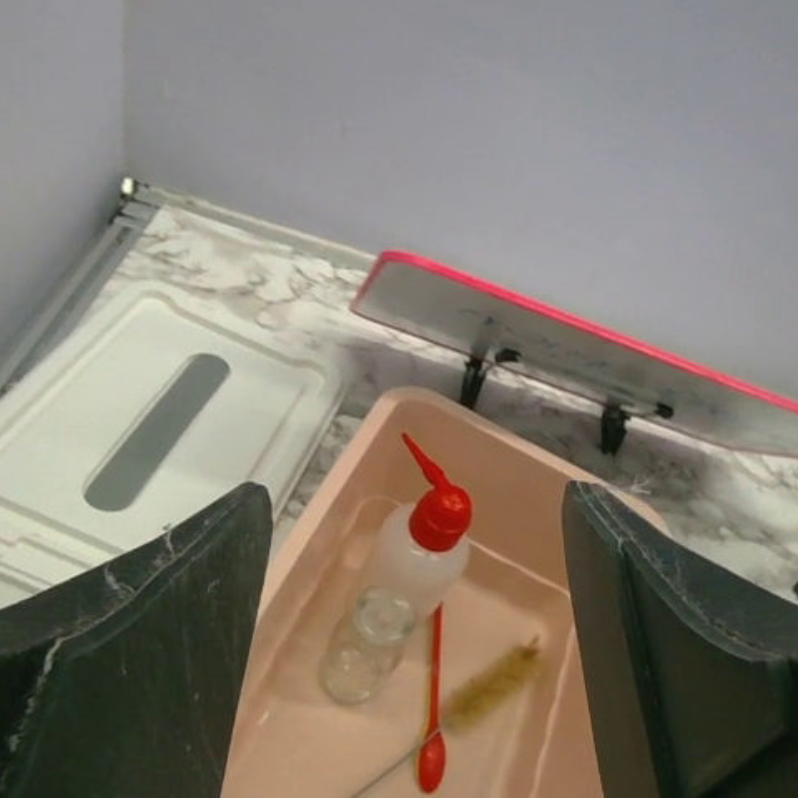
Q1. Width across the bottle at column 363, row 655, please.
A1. approximately 42 mm

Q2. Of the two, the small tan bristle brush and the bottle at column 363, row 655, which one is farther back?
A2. the small tan bristle brush

